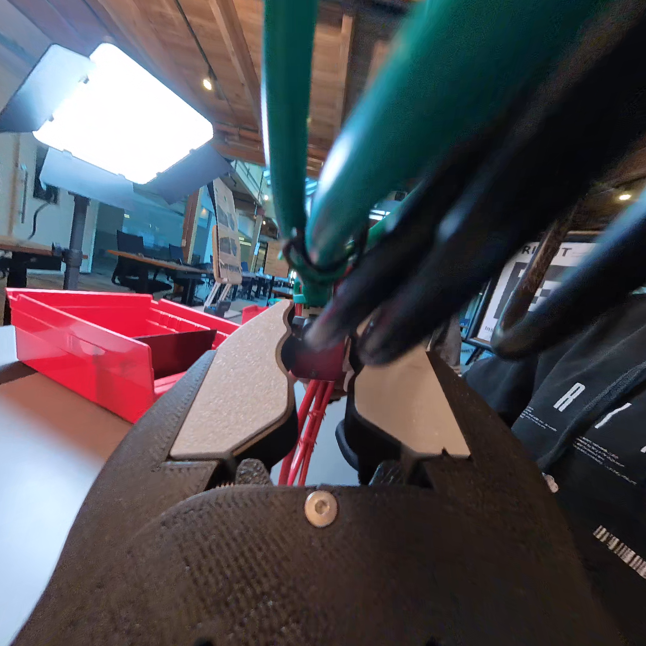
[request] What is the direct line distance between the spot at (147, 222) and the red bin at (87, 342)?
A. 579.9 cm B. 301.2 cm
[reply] A
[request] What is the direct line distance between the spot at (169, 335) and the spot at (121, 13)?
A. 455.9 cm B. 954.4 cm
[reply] A
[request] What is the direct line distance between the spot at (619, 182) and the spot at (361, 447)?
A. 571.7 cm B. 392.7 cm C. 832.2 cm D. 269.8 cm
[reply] A
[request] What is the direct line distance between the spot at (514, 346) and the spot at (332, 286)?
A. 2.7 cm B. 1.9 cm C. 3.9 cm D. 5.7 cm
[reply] D
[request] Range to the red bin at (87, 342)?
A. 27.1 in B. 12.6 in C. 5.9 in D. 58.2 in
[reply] B
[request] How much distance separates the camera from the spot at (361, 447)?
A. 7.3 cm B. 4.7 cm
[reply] A
